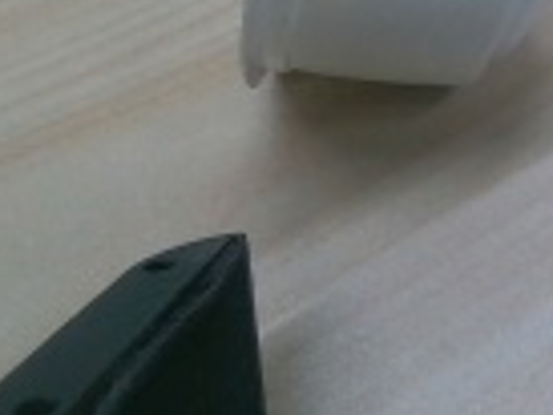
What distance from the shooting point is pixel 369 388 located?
10.7 centimetres

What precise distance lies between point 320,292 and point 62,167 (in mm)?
43

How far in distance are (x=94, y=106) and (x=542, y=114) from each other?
2.57 inches

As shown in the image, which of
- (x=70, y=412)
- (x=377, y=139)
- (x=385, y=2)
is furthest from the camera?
(x=377, y=139)

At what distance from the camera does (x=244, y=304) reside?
0.089m

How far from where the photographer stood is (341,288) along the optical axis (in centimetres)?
11.5

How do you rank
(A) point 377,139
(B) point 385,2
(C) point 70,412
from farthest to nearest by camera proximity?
(A) point 377,139 → (B) point 385,2 → (C) point 70,412

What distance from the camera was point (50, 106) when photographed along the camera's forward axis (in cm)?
14.0

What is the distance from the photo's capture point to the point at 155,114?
136 millimetres

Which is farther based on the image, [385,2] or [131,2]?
[131,2]

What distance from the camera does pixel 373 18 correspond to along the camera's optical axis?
104mm

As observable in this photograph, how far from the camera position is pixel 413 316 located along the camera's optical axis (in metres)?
0.111

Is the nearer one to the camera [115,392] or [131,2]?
[115,392]

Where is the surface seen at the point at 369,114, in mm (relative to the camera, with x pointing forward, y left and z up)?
(128, -14, 13)

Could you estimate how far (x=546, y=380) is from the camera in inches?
4.03

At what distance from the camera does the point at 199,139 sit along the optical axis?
0.132 m

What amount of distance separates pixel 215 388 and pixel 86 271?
0.152ft

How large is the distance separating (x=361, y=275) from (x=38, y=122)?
0.054 meters

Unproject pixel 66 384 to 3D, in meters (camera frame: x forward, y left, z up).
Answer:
(0.070, 0.015, -0.013)

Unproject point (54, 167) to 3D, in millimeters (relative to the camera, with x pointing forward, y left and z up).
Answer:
(135, 30, 6)

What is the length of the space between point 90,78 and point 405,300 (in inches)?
2.38
